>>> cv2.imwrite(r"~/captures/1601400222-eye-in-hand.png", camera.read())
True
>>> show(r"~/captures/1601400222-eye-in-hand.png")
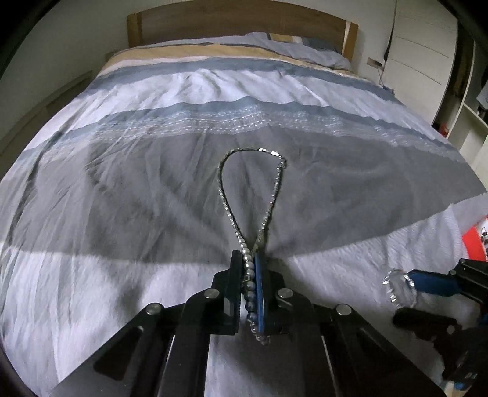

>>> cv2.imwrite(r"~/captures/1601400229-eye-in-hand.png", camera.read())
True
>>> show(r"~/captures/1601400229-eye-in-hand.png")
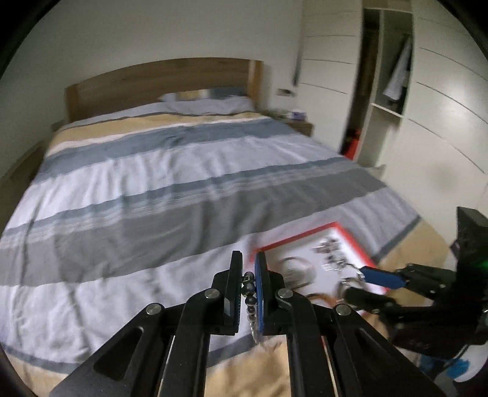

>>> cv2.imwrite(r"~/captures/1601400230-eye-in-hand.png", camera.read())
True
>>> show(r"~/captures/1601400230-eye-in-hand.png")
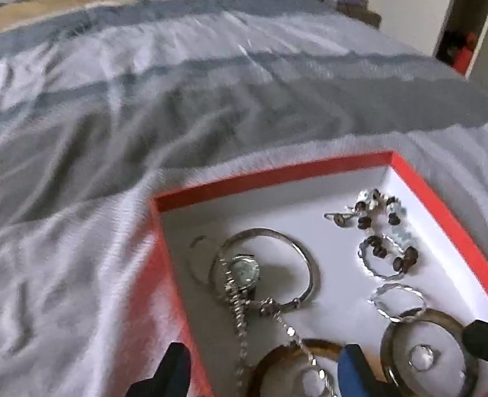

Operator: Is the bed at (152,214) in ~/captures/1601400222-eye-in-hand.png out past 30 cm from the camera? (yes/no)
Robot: No.
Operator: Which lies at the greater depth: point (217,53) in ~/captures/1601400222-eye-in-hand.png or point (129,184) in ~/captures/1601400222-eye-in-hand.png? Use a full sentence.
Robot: Between point (129,184) in ~/captures/1601400222-eye-in-hand.png and point (217,53) in ~/captures/1601400222-eye-in-hand.png, the one that lies farther from the camera is point (217,53) in ~/captures/1601400222-eye-in-hand.png.
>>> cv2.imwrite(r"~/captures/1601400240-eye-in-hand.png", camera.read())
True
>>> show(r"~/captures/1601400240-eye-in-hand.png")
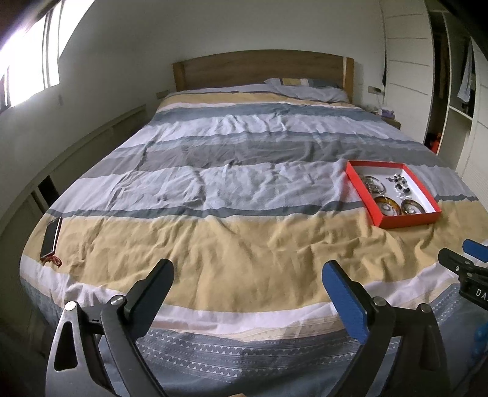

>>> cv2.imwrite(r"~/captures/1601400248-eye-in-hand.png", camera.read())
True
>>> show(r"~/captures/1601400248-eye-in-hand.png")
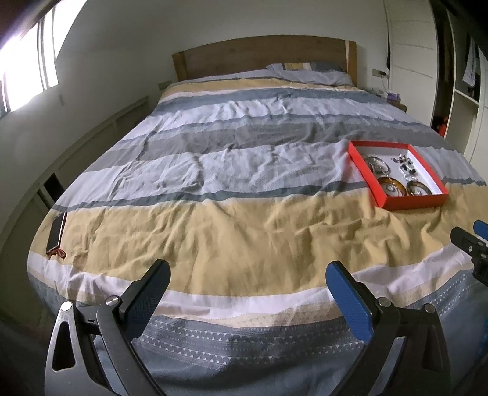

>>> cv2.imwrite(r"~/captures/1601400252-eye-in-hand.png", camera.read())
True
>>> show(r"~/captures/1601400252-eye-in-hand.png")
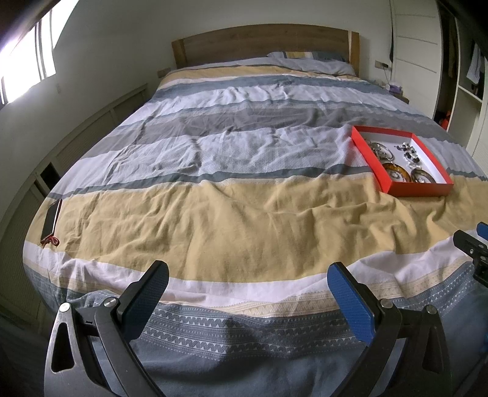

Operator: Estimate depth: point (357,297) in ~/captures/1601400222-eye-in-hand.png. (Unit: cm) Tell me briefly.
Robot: Point (357,297) in ~/captures/1601400222-eye-in-hand.png appears at a camera distance of 9.9 cm.
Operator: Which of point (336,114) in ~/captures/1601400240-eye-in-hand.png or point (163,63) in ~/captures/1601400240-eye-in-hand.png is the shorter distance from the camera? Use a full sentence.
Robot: Of point (336,114) in ~/captures/1601400240-eye-in-hand.png and point (163,63) in ~/captures/1601400240-eye-in-hand.png, the one in front from the camera's view is point (336,114) in ~/captures/1601400240-eye-in-hand.png.
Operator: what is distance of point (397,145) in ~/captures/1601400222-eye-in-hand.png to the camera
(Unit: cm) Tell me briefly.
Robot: Point (397,145) in ~/captures/1601400222-eye-in-hand.png appears at a camera distance of 25.3 cm.
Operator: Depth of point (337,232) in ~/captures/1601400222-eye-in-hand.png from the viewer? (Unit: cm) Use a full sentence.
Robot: The z-distance from the camera to point (337,232) in ~/captures/1601400222-eye-in-hand.png is 13.0 cm.
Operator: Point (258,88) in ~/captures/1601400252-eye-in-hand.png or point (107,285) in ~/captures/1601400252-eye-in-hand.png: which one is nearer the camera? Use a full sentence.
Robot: Point (258,88) in ~/captures/1601400252-eye-in-hand.png and point (107,285) in ~/captures/1601400252-eye-in-hand.png differ in depth, and the closer of them is point (107,285) in ~/captures/1601400252-eye-in-hand.png.
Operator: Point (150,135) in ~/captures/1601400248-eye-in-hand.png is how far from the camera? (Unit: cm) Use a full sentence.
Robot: Seen from the camera, point (150,135) in ~/captures/1601400248-eye-in-hand.png lies at a depth of 66.7 cm.
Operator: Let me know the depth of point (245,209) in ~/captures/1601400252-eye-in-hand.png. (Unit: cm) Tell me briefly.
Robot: Point (245,209) in ~/captures/1601400252-eye-in-hand.png lies at roughly 25.1 cm from the camera.
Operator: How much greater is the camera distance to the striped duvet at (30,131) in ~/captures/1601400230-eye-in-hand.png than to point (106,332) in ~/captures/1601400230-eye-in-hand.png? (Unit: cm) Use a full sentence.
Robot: The front-to-back separation from point (106,332) in ~/captures/1601400230-eye-in-hand.png back to the striped duvet at (30,131) in ~/captures/1601400230-eye-in-hand.png is 16.4 cm.
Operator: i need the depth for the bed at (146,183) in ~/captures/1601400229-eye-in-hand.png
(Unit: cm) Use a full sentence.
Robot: The distance between the lens and the bed at (146,183) in ~/captures/1601400229-eye-in-hand.png is 51.5 cm.
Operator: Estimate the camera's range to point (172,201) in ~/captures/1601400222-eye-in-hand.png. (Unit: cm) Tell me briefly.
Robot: Point (172,201) in ~/captures/1601400222-eye-in-hand.png lies at roughly 14.0 cm from the camera.
